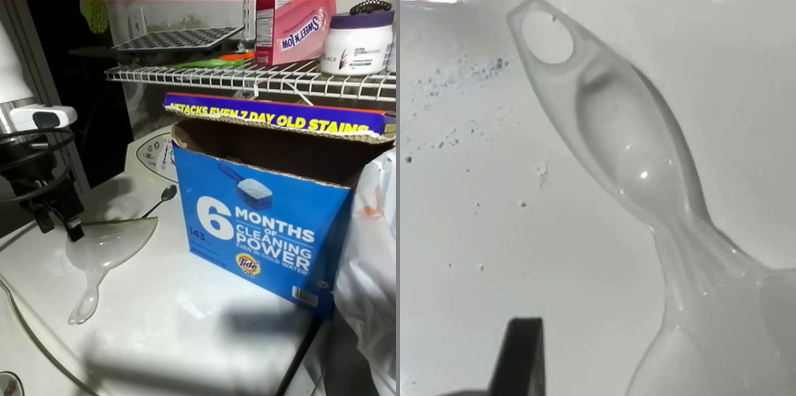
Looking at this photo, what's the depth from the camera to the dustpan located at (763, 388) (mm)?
Approx. 279mm
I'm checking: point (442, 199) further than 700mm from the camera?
No
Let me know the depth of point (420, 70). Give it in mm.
Approx. 294mm
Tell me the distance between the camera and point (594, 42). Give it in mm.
Approx. 277mm
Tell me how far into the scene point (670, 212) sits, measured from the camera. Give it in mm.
Approx. 283mm
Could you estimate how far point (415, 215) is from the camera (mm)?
Approx. 306mm
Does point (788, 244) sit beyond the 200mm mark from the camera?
Yes
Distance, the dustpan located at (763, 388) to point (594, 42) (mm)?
Approx. 145mm
